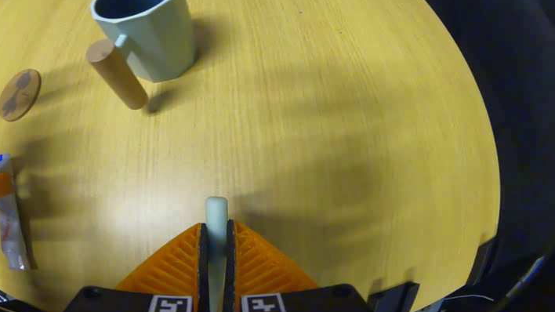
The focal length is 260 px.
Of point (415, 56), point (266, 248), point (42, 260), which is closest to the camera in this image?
point (266, 248)

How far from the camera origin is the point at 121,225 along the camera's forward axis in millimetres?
186

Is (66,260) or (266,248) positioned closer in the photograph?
(266,248)

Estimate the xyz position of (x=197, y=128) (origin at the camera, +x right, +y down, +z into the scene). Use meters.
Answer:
(-0.071, -0.027, 0.216)

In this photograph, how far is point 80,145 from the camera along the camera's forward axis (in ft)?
0.637

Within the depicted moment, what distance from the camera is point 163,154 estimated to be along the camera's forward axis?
0.206 metres

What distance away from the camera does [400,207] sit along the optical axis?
0.224 m

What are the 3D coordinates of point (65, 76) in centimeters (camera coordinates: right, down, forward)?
(-24.7, -10.1, 20.5)

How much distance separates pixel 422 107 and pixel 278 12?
0.213 metres

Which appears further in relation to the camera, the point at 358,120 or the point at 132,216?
the point at 358,120

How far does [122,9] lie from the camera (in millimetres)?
163

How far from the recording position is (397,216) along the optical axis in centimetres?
22.1

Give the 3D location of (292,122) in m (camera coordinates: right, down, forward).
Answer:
(0.014, -0.034, 0.228)

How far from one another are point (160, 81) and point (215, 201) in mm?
161

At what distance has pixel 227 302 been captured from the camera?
7.4cm

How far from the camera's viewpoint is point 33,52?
199 millimetres

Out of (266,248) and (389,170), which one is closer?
(266,248)

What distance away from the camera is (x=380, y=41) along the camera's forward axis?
0.269 metres

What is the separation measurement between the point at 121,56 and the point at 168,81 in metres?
0.090

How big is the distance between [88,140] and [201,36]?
17.8cm

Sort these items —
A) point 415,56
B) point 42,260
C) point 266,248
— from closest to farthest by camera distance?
point 266,248, point 42,260, point 415,56

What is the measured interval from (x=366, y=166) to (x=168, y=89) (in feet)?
0.684

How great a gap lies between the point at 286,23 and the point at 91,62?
220 millimetres
